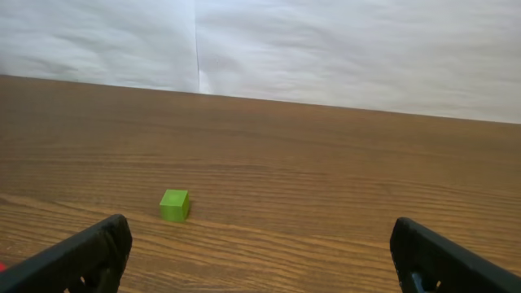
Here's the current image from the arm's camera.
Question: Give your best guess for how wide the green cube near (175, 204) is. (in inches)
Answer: 1.3 inches

